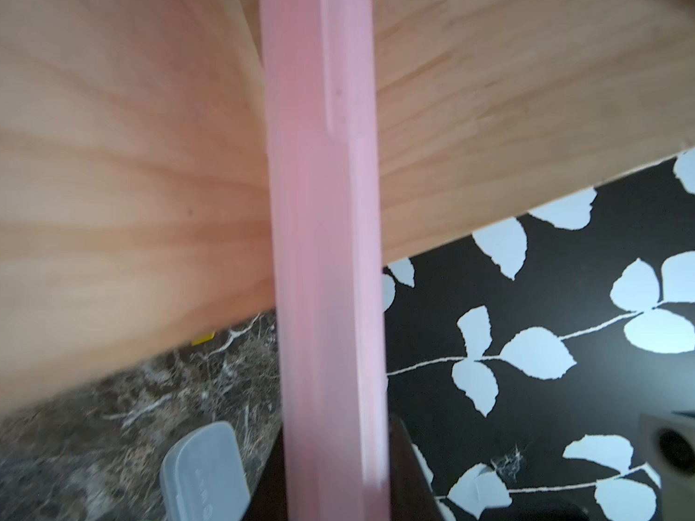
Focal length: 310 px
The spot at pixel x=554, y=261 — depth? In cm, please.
~49.4 centimetres.
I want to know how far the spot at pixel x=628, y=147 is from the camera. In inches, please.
~4.6 inches.
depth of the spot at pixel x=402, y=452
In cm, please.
~7.8 centimetres.
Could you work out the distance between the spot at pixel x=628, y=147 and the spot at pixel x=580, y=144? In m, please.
~0.016 metres.
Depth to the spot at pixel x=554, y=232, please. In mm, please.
~491 millimetres.
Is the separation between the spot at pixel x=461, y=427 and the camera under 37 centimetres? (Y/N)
N.
